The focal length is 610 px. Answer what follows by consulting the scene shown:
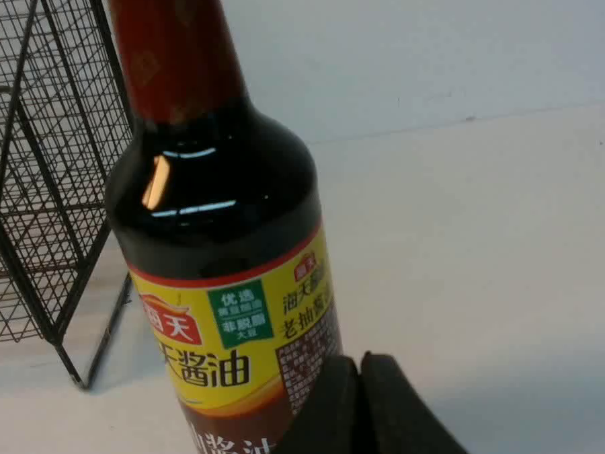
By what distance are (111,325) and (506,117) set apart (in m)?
0.400

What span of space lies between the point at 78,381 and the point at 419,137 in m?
0.364

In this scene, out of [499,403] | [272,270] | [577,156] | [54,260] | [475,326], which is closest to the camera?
[272,270]

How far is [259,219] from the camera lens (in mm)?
150

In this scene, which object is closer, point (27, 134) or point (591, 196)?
point (27, 134)

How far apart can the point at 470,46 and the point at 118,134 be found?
1.026 feet

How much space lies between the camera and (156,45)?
0.137m

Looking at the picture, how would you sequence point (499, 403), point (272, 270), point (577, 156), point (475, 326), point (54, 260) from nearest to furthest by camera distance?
point (272, 270), point (499, 403), point (475, 326), point (54, 260), point (577, 156)

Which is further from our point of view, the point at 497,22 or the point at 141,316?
the point at 497,22

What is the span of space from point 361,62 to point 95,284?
29.4 centimetres

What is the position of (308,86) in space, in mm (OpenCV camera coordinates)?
(5, -128, 558)

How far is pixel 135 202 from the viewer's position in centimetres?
15.1

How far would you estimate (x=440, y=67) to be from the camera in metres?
0.549

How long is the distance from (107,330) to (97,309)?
2.8cm

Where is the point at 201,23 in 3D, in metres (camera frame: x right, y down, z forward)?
(-0.022, -0.045, 0.138)

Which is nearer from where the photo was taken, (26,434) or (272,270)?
(272,270)

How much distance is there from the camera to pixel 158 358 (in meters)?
0.373

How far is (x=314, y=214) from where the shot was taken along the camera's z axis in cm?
16.5

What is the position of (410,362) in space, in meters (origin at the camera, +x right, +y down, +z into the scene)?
(0.061, 0.077, 0.342)

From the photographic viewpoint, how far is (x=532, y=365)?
329mm

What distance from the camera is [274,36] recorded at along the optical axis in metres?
0.532

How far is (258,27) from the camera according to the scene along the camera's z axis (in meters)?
0.527

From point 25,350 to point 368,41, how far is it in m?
0.364
